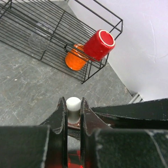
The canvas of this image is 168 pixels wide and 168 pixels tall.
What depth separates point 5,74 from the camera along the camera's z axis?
47.0cm

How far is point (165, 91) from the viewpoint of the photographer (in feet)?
2.324

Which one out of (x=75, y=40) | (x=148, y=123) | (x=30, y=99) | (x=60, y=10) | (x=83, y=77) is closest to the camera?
(x=148, y=123)

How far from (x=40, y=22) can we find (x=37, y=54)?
0.624 ft

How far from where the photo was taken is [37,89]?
0.512 metres

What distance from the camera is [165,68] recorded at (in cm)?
66.5

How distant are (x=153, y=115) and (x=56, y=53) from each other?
1.832 ft

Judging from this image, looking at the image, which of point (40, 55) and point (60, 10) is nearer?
point (40, 55)

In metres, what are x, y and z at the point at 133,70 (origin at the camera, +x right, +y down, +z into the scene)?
(0.273, -0.075, 0.772)

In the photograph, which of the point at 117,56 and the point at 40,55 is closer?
the point at 40,55

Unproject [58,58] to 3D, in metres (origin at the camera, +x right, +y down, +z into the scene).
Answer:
(-0.117, -0.115, 0.616)

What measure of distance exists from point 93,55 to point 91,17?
0.418m

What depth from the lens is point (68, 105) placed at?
0.139m

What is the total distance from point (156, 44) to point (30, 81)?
583 millimetres

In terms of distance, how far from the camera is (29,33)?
0.590 metres

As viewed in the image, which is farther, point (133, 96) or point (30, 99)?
point (133, 96)

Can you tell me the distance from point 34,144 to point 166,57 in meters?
0.736

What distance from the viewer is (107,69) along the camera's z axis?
769 mm

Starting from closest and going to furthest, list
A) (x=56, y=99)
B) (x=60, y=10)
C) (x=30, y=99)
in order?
1. (x=30, y=99)
2. (x=56, y=99)
3. (x=60, y=10)

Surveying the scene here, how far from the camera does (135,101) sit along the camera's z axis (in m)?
0.772

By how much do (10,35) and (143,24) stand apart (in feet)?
1.946

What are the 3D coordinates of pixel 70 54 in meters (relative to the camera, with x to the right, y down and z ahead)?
(-0.056, -0.125, 0.579)

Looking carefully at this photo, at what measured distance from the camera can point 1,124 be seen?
408mm
